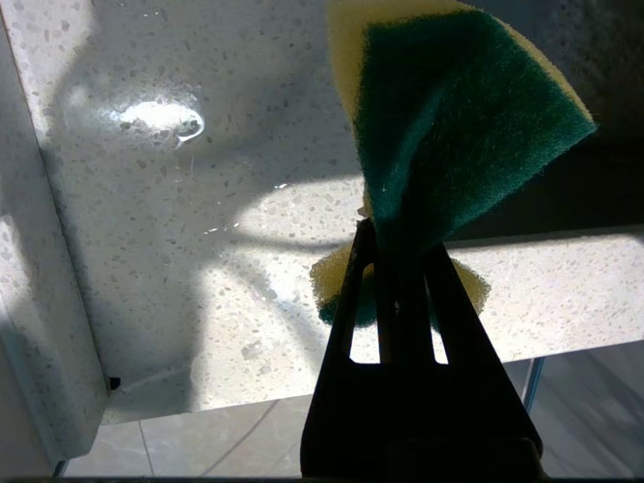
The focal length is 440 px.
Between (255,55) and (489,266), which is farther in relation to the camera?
(489,266)

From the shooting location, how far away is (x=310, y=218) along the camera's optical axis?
0.785 ft

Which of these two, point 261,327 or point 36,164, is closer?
point 36,164

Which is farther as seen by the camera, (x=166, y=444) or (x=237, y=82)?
(x=166, y=444)

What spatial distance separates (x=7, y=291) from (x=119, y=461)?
1253 mm

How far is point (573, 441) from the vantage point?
2.500ft

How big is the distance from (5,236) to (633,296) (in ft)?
1.23

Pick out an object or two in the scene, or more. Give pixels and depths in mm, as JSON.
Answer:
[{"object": "speckled white countertop", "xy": [194, 235], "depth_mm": 233}]

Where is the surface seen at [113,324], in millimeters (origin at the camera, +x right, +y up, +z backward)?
(-113, -45, -245)

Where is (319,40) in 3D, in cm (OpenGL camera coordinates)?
(-0.1, 9.3, -20.5)

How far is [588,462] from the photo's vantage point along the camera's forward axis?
28.72 inches

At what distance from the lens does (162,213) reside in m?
0.23

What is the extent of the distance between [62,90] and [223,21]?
2.96 inches

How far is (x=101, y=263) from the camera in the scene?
231 millimetres

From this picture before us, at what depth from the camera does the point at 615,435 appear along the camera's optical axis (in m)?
0.67

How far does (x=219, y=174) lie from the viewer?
0.22 m

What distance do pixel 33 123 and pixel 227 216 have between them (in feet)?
0.30

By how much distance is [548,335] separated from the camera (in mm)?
304
